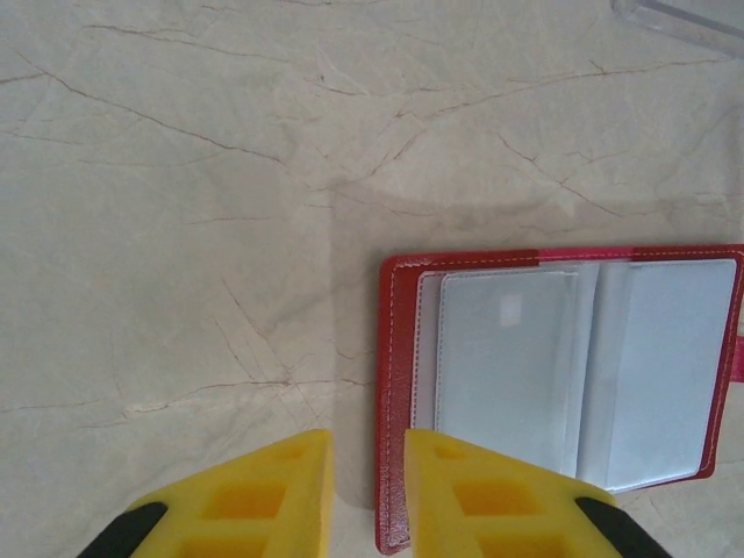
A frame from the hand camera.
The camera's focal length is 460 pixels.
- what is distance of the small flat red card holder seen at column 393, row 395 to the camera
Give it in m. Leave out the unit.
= 0.147
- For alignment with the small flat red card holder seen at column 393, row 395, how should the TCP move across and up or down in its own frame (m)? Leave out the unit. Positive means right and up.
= (0.008, -0.026)
